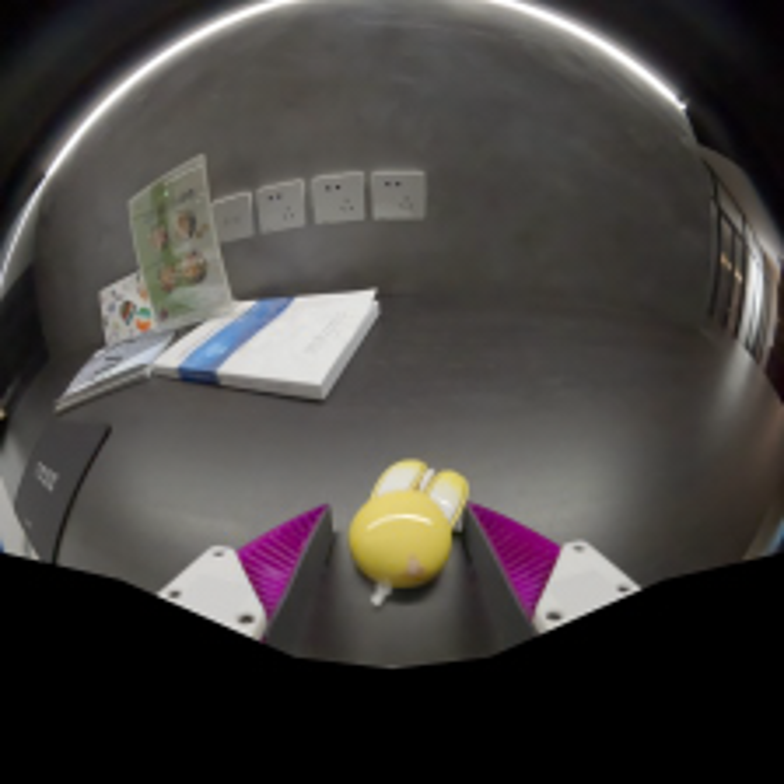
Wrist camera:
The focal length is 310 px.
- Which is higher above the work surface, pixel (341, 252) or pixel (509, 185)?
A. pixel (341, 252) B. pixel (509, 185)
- B
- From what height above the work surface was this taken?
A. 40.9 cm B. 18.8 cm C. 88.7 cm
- B
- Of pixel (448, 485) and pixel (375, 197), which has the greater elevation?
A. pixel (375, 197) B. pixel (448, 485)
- A
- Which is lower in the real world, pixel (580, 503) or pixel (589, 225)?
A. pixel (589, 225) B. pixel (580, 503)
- B
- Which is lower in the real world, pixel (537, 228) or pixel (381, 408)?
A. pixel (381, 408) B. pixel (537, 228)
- A
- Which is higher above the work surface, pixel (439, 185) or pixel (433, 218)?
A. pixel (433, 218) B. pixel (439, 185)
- B
